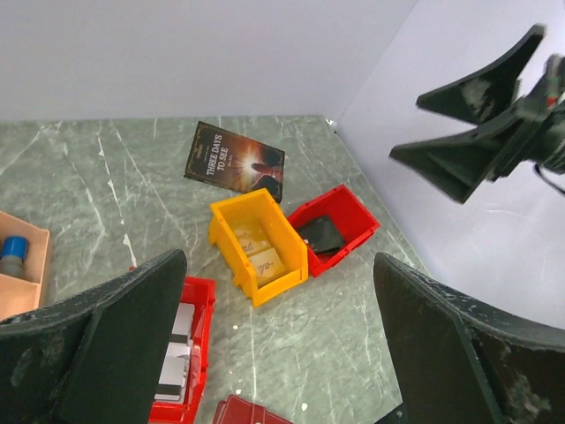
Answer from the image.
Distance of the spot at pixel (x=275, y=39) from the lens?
Roughly 707 millimeters.
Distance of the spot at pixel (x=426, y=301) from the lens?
Roughly 93 millimeters.
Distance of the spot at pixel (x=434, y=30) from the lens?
Roughly 738 millimeters.
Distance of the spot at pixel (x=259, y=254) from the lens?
Roughly 633 millimeters.
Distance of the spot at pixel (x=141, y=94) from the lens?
Roughly 683 millimeters.
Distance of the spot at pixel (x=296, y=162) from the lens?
Roughly 838 millimeters.
